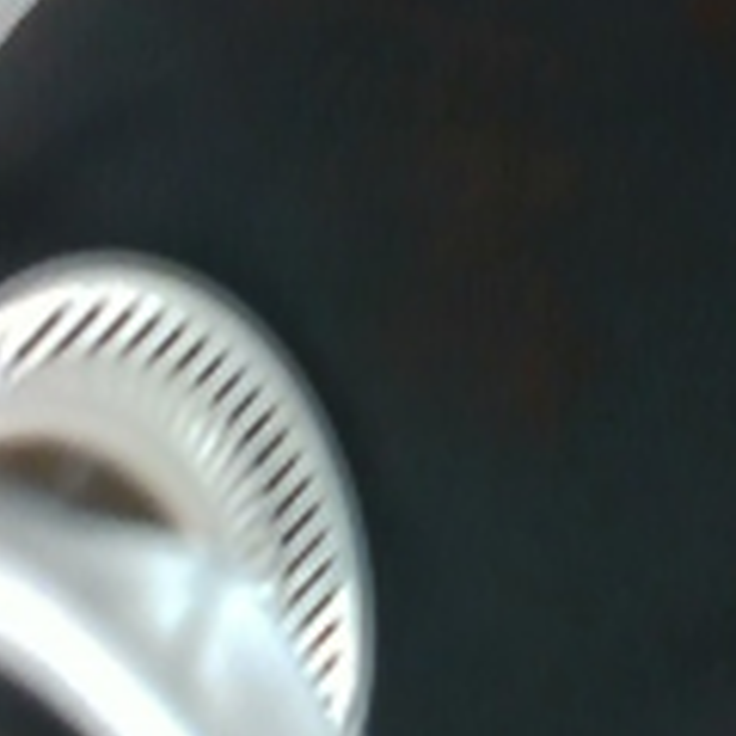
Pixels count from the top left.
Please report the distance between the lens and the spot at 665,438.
47.1 cm.
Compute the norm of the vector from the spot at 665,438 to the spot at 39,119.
20.3 cm.
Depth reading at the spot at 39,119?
46.4 cm.
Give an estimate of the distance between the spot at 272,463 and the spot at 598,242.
11.2 cm.
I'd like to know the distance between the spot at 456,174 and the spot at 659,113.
6.4 cm.
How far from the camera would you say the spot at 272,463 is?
44.6 cm.
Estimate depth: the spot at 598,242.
46.8 cm.
